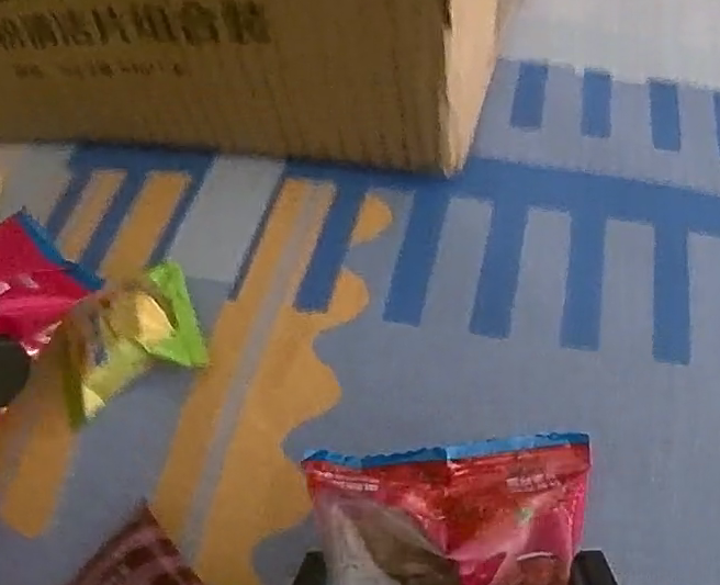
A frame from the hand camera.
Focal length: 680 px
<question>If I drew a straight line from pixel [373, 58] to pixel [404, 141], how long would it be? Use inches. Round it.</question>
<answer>1 in</answer>
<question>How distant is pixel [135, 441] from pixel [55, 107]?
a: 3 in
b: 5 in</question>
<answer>b</answer>
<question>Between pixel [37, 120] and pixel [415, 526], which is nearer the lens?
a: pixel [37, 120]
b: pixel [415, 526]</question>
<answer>b</answer>
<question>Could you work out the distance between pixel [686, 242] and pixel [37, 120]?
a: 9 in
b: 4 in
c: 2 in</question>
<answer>a</answer>
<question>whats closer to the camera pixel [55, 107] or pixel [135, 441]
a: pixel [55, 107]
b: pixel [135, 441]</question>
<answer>b</answer>
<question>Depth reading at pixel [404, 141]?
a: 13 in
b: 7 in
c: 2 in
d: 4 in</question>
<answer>b</answer>
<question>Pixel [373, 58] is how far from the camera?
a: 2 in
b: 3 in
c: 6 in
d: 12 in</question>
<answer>c</answer>
